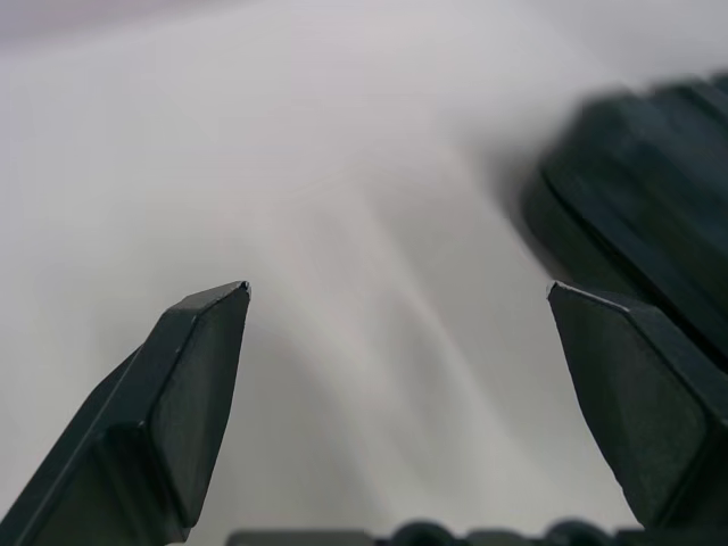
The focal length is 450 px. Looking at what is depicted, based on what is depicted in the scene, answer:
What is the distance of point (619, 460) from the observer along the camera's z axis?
7.5 cm

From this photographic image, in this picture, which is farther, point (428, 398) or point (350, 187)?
point (350, 187)

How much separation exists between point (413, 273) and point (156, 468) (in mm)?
137

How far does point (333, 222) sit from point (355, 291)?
0.035 m

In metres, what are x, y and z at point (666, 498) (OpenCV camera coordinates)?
(0.044, 0.033, 0.065)

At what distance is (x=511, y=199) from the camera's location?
0.212 m

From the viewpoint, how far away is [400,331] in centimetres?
17.2

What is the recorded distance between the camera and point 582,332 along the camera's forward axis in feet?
0.288

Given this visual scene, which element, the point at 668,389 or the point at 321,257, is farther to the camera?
the point at 321,257

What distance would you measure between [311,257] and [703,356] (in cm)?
13.9

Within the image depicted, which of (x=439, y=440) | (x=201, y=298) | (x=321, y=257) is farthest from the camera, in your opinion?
(x=321, y=257)

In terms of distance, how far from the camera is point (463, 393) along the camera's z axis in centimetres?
16.0

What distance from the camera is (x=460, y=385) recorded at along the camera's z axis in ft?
0.531

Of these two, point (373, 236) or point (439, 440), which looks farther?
point (373, 236)

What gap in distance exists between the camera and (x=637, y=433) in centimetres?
7.1

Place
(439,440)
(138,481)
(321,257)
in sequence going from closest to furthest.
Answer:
(138,481) → (439,440) → (321,257)

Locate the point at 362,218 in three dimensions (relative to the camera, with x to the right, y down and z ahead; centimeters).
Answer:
(0.0, -2.4, 19.7)

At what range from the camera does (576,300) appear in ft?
0.299

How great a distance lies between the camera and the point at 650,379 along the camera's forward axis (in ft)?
0.222

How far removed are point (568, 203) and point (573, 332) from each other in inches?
4.80

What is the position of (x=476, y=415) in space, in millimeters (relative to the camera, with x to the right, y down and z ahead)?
(39, 49, 155)

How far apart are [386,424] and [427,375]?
0.024 m
